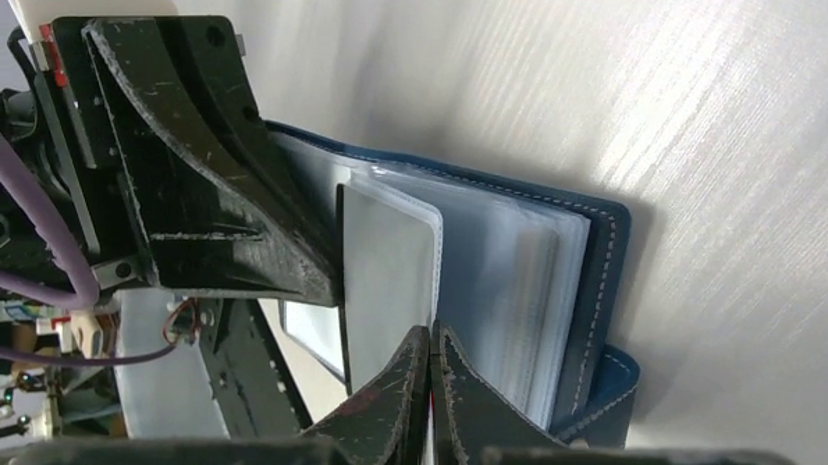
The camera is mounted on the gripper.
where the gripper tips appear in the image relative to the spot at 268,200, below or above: Below
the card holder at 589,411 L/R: Right
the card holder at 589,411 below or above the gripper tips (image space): Below
